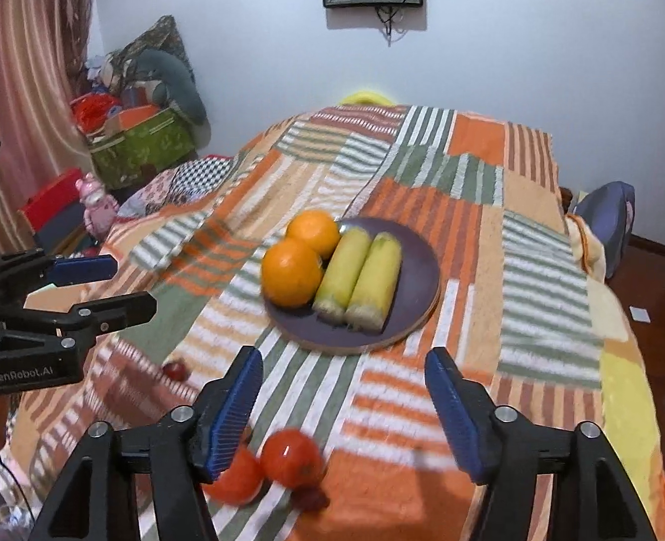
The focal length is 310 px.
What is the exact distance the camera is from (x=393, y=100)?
3.874ft

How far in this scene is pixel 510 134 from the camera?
0.53 metres

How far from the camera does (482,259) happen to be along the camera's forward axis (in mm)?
338

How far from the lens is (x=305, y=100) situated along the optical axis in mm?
1286

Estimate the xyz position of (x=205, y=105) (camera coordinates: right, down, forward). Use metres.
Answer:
(-0.691, -0.894, 1.402)

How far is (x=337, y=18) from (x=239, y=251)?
1.18 meters

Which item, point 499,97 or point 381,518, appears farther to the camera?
point 499,97

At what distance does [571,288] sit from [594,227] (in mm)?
1080

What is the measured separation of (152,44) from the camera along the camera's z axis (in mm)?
1064

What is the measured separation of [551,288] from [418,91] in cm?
113.8

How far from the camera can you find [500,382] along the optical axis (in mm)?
232

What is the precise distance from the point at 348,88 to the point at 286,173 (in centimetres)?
95.4

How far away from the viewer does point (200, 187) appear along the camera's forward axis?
0.87 m

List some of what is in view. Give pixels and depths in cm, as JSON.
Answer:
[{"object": "small dark red fruit", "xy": [175, 370], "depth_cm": 25.6}, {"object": "dark round plate", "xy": [420, 266], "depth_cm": 32.4}]

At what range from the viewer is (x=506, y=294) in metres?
0.30

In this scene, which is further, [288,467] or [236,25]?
[236,25]

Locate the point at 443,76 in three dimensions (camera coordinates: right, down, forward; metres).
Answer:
(0.451, -0.809, 1.035)

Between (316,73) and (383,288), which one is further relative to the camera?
(316,73)
